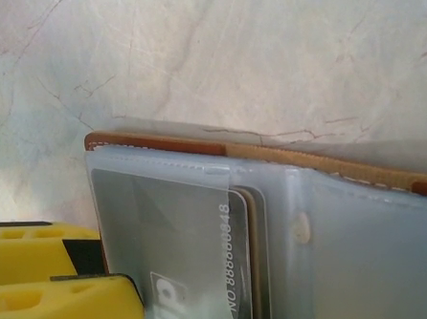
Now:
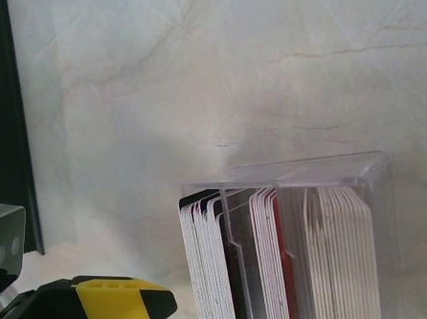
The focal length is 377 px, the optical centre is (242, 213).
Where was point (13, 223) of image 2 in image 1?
out of view
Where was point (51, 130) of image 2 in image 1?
out of view
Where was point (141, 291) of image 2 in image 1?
moved
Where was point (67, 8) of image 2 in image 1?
out of view
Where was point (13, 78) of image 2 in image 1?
out of view
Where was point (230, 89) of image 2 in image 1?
out of view
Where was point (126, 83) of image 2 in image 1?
out of view
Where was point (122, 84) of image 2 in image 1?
out of view
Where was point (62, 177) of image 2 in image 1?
out of view
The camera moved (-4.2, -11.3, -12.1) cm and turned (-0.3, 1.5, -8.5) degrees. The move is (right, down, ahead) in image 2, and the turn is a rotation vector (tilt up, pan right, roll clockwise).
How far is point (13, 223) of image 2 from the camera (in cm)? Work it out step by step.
In image 1: out of view, so can't triangulate
Estimated depth ≈ 20.4 cm
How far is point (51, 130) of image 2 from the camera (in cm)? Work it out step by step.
In image 1: out of view, so can't triangulate
Estimated depth ≈ 37.1 cm
